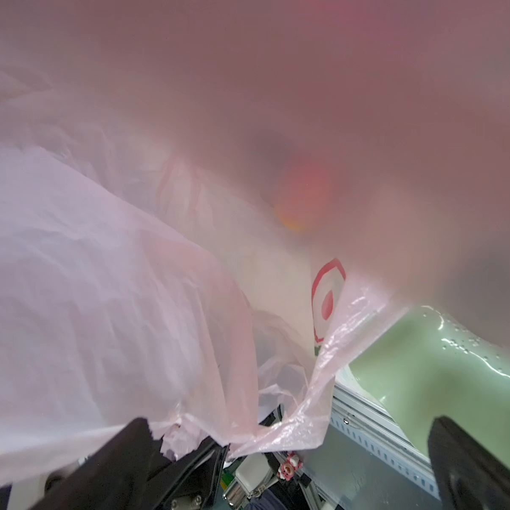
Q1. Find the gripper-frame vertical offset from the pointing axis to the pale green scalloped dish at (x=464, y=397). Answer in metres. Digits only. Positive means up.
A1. -0.107

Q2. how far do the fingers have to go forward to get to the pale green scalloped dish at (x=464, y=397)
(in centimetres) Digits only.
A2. 10.4

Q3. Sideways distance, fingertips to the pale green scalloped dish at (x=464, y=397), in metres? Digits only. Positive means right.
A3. 0.147

